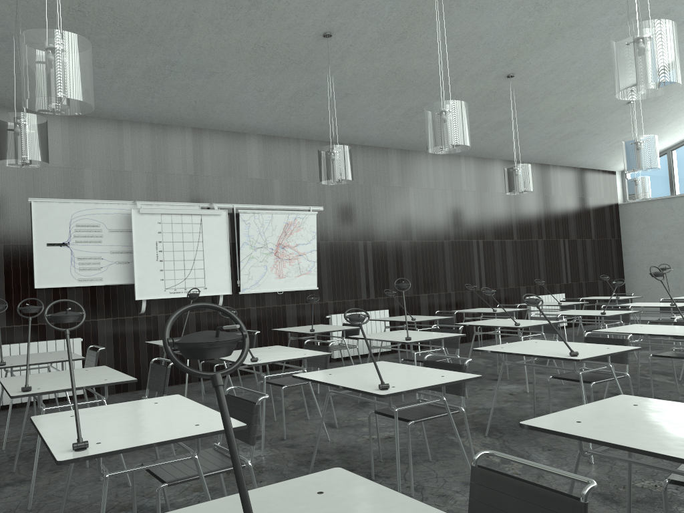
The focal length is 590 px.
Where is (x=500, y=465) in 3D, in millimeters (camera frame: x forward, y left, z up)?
(3747, -1004, -1321)

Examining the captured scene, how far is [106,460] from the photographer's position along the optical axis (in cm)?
427

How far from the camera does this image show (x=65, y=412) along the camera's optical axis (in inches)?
111

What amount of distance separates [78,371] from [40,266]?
2740 millimetres

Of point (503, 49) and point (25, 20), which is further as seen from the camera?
point (503, 49)

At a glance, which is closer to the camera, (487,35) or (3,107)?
(3,107)

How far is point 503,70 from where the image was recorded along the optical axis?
795 cm

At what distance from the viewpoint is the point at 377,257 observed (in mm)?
9125

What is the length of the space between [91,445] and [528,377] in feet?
17.7

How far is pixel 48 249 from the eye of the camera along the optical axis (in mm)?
6534

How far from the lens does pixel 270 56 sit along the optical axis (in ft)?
21.7

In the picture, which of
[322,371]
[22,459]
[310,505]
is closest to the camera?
[310,505]

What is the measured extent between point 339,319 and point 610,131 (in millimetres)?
6224

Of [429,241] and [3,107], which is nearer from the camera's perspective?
[3,107]

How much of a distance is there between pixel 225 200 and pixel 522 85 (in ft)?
14.8

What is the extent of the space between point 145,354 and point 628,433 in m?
6.11

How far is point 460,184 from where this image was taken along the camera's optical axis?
10276 mm

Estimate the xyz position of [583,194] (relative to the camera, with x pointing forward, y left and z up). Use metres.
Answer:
(12.26, -5.00, 1.29)

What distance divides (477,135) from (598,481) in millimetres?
7179

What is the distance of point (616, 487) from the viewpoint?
129 inches

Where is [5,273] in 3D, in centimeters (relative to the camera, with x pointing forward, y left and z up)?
(632, 359, -18)

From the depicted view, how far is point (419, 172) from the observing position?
32.1ft

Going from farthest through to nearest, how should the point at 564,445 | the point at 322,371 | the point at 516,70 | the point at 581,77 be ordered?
the point at 581,77
the point at 516,70
the point at 564,445
the point at 322,371
